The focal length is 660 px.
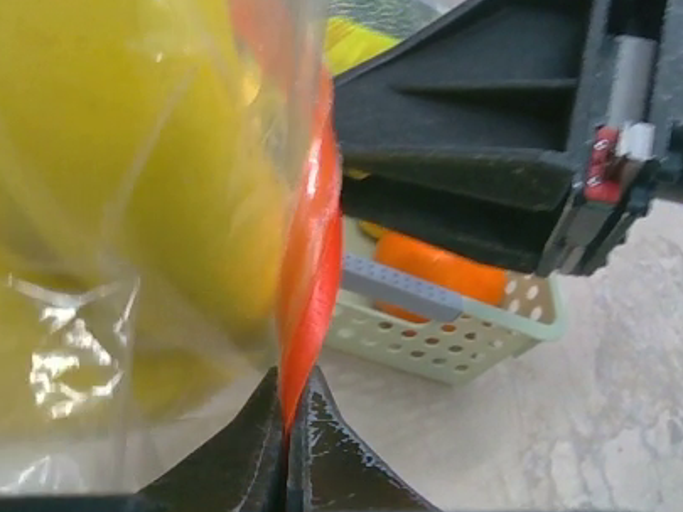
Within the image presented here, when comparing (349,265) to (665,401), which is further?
(665,401)

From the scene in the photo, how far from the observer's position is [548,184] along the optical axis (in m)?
0.152

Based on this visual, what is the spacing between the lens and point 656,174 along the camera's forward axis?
14.9cm

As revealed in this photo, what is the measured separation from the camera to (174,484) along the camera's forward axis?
0.271 ft

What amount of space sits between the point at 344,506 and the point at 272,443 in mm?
26

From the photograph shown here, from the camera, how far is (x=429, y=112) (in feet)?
0.558

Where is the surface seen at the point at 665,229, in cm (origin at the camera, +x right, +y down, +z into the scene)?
(31.2, -2.5, 63.5)

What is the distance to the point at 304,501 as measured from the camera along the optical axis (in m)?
0.078

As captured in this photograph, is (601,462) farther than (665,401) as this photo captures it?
No

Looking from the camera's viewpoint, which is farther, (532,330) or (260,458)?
(532,330)

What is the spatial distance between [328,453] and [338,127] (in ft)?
0.324

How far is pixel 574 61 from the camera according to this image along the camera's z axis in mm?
167

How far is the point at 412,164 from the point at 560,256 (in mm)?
56

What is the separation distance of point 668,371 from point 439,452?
9.54 inches

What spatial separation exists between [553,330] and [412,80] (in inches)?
7.86

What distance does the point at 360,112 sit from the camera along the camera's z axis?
17.3 cm

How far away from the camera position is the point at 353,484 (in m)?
0.084

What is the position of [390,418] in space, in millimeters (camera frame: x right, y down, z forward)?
(27, 89, 359)

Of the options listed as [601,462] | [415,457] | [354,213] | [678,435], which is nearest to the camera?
[354,213]

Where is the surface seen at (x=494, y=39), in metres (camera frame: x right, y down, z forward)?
(0.040, -0.057, 0.174)

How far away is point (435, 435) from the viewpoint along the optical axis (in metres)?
0.366

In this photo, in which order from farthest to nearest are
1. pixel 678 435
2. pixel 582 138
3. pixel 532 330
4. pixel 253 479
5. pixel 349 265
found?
pixel 678 435, pixel 532 330, pixel 349 265, pixel 582 138, pixel 253 479

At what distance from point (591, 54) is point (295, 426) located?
111mm
